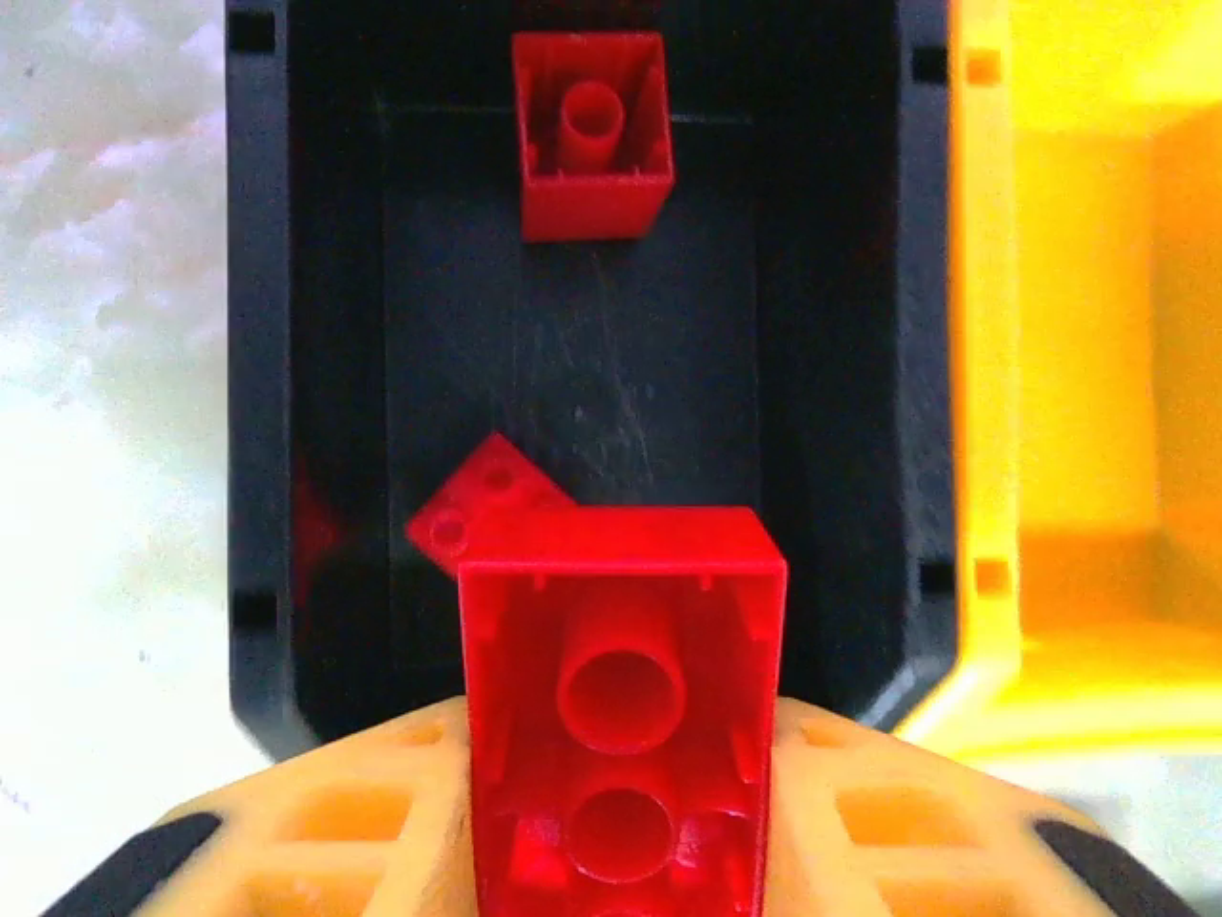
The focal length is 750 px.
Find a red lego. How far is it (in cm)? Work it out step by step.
Location: (596, 151)
Edges: (521, 138), (669, 130)
Span in pixels = sqrt((669 - 521)^2 + (138 - 130)^2) = 148 px
True span ≈ 3.3 cm
Depth = focal length * true span / span in pixels = 750 * 3.3 / 148 = 16.7 cm
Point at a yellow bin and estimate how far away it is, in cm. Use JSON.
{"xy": [1089, 100], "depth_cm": 19.5}
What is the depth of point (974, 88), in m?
0.130
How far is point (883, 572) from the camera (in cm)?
13.7
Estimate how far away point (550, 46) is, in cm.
15.5
